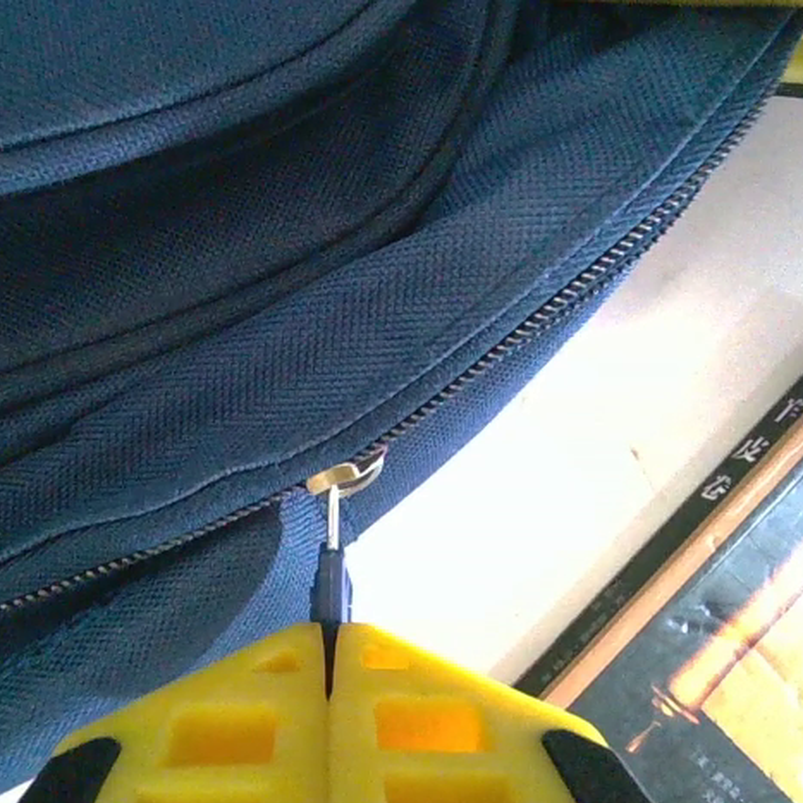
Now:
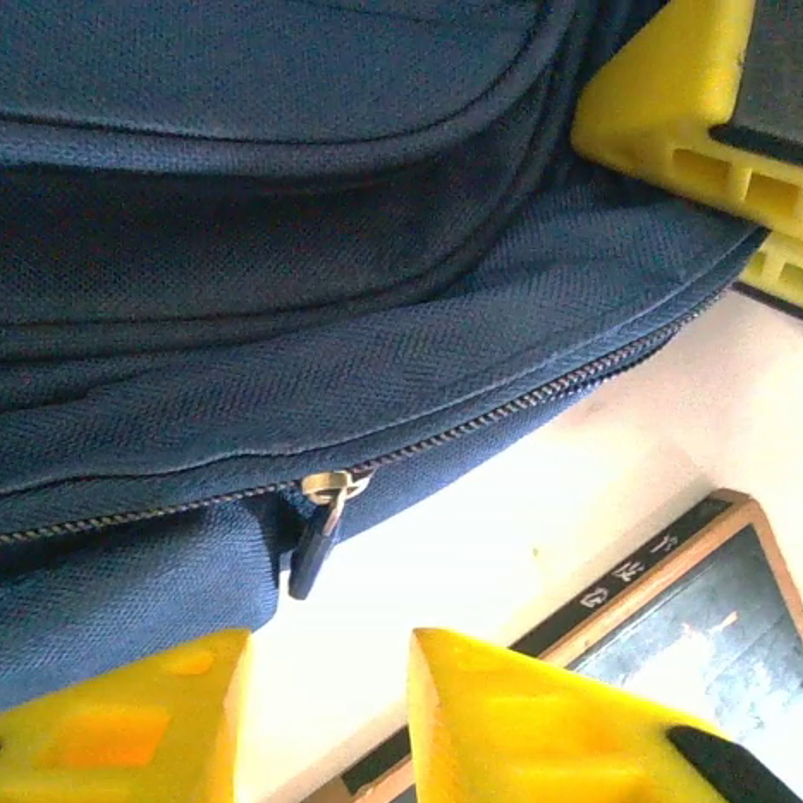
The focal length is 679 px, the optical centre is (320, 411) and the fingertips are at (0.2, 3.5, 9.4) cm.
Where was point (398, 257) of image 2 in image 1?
[364, 186]
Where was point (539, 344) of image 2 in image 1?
[527, 261]
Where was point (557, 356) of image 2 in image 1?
[552, 269]
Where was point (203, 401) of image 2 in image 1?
[186, 414]
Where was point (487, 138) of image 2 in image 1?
[432, 10]
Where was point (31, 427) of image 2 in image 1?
[28, 480]
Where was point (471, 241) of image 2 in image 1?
[446, 141]
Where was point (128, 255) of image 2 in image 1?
[79, 277]
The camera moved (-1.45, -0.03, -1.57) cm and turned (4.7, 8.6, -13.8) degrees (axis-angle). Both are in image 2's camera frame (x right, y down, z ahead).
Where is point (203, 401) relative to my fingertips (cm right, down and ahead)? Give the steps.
In image 1: (186, 414)
Lens distortion: small
Without the rotation = (186, 414) rotated by (-4.7, -8.6, 13.8) degrees = (73, 425)
Parallax in x = 73 - 203 = -130 px
Pixels from centre = 73 - 320 = -247 px
Depth = (focal length · move right - pixels from centre · move ahead) / parallax = (679 · (-1.45) - (-247) · (-1.57)) / (-130) = (-984.55 - 387.79) / (-130) = -1372.34 / (-130) = 10.6 cm
Right of the camera = (x - centre x) · depth / focal length = (203 - 320) · 10.6 / 679 = -1.8 cm
Down from the camera = (y - centre y) · depth / focal length = (401 - 411) · 10.6 / 679 = -0.2 cm
From the fingertips = (right, down, depth) - fingertips = (-1.8, -0.2, 10.6) - (0.2, 3.5, 9.4) = (-2.0, -3.7, 1.2) cm
If I closed now, would that point be between the fingertips? no
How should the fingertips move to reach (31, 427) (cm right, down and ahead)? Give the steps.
In image 1: (28, 480)
Lens distortion: small
Without the rotation = (28, 480) rotated by (-4.7, -8.6, 13.8) degrees = (-120, 453)
Parallax in x = -120 - 31 = -151 px
Pixels from centre = -120 - 320 = -440 px
Depth = (focal length · move right - pixels from centre · move ahead) / parallax = (679 · (-1.45) - (-440) · (-1.57)) / (-151) = (-984.55 - 690.8) / (-151) = -1675.35 / (-151) = 11.1 cm
Right of the camera = (x - centre x) · depth / focal length = (31 - 320) · 11.1 / 679 = -4.7 cm
Down from the camera = (y - centre y) · depth / focal length = (427 - 411) · 11.1 / 679 = 0.3 cm
From the fingertips = (right, down, depth) - fingertips = (-4.7, 0.3, 11.1) - (0.2, 3.5, 9.4) = (-4.9, -3.2, 1.7) cm
If I closed now, would that point be between the fingertips? no
